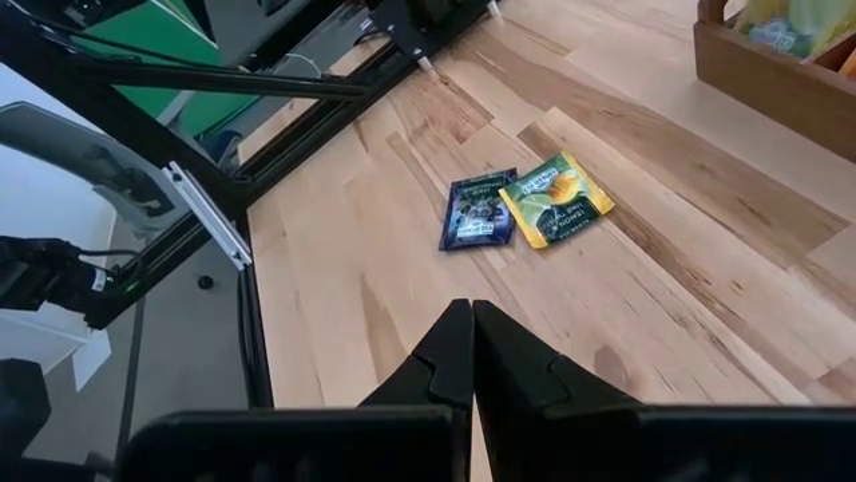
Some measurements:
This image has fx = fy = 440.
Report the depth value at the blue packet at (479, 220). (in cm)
I'd estimate 36.8 centimetres.
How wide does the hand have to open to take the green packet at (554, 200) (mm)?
My estimate is 64 millimetres.
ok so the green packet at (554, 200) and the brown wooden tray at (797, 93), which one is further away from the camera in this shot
My answer is the green packet.
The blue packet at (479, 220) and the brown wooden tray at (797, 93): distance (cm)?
Straight line: 22.3 centimetres.
